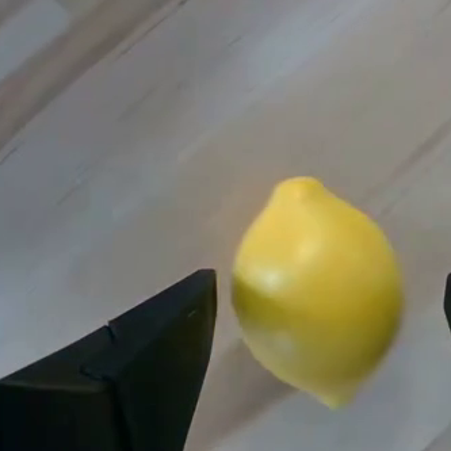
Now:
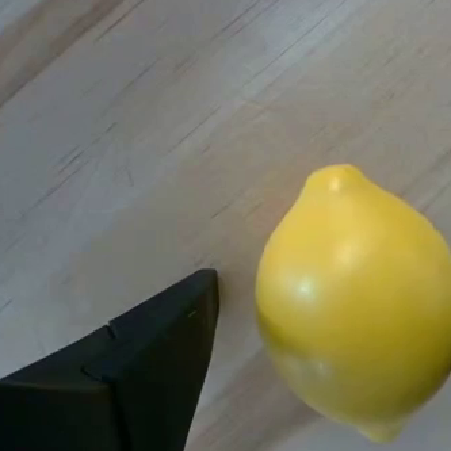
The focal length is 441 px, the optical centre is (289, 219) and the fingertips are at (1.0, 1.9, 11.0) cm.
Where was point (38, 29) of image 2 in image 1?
[60, 56]
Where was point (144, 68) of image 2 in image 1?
[150, 88]
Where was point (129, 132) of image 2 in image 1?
[136, 142]
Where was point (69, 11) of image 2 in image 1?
[87, 40]
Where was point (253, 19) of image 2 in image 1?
[247, 43]
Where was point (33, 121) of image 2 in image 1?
[54, 134]
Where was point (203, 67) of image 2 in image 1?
[201, 86]
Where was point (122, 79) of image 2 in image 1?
[131, 97]
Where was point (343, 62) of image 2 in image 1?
[320, 83]
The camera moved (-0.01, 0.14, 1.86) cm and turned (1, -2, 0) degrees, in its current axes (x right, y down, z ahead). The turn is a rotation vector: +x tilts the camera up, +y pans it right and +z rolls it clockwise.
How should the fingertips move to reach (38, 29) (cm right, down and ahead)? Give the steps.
Same point in image 1: (60, 56)
Lens distortion: small
Corrected for the turn = (60, 56) rotated by (-1, 2, 0) degrees = (81, 67)
Disparity in x = 81 - 38 = 43 px
Pixels from centre = 81 - 289 = -208 px
Depth = (focal length * move right - pixels from centre * move ahead) / disparity = (441 * (-0.01) - (-208) * 1.86) / 43 = (-4.41 - (-386.88)) / 43 = 382.47 / 43 = 8.9 cm
Right of the camera = (x - centre x) * depth / focal length = (38 - 289) * 8.9 / 441 = -5.1 cm
Down from the camera = (y - centre y) * depth / focal length = (29 - 219) * 8.9 / 441 = -3.8 cm
From the fingertips = (right, down, depth) - fingertips = (-5.1, -3.8, 8.9) - (1.0, 1.9, 11.0) = (-6.1, -5.7, -2.1) cm
Would closing now pinch that exact spot? no
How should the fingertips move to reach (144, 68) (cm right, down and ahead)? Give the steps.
Same point in image 1: (150, 88)
Lens distortion: small
Corrected for the turn = (150, 88) rotated by (-1, 2, 0) degrees = (167, 98)
Disparity in y = 98 - 68 = 30 px
Pixels from centre = 98 - 219 = -121 px
Depth = (focal length * move down - pixels from centre * move ahead) / disparity = (441 * 0.14 - (-121) * 1.86) / 30 = (61.74 - (-225.06)) / 30 = 286.8 / 30 = 9.6 cm
Right of the camera = (x - centre x) * depth / focal length = (144 - 289) * 9.6 / 441 = -3.2 cm
Down from the camera = (y - centre y) * depth / focal length = (68 - 219) * 9.6 / 441 = -3.3 cm
From the fingertips = (right, down, depth) - fingertips = (-3.2, -3.3, 9.6) - (1.0, 1.9, 11.0) = (-4.2, -5.2, -1.4) cm
Would closing now pinch that exact spot? no
